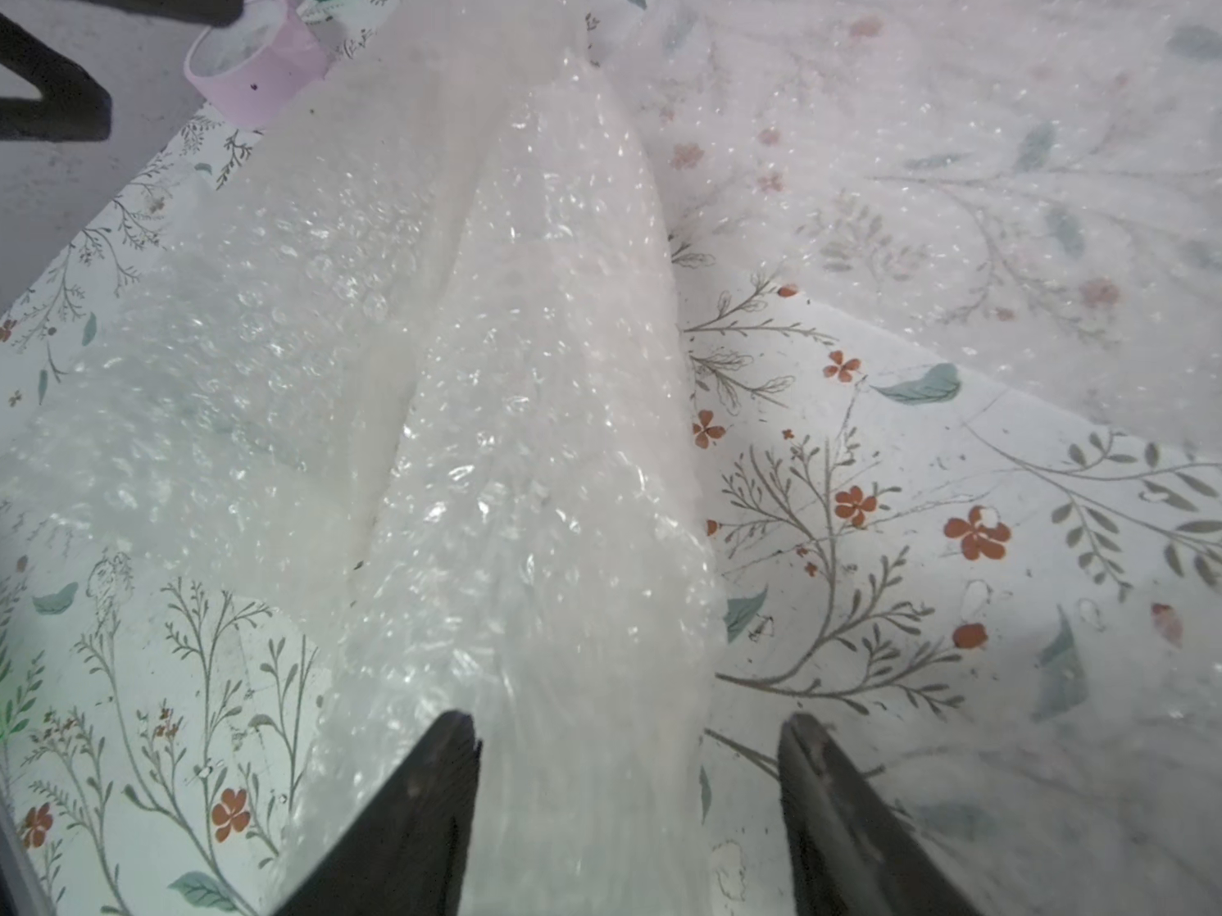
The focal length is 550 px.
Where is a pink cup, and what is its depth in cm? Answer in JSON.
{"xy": [258, 61], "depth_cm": 35.4}
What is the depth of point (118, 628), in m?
0.245
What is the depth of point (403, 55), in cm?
22.2
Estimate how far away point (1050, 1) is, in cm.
24.7
